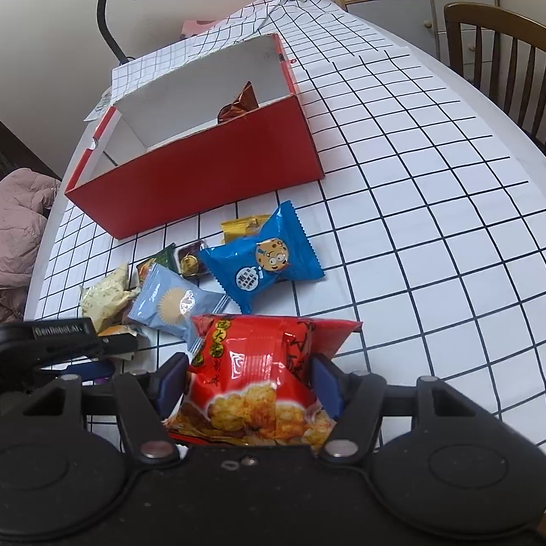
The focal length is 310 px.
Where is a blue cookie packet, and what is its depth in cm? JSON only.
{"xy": [261, 261], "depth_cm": 24.4}
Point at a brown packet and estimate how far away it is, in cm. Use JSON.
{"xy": [240, 105], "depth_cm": 33.5}
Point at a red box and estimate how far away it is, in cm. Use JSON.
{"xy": [207, 181], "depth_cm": 30.7}
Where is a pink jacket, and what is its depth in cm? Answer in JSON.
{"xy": [5, 235], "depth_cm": 81.7}
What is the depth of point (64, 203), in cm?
53.6
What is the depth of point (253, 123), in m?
0.243
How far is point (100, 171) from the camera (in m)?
0.368
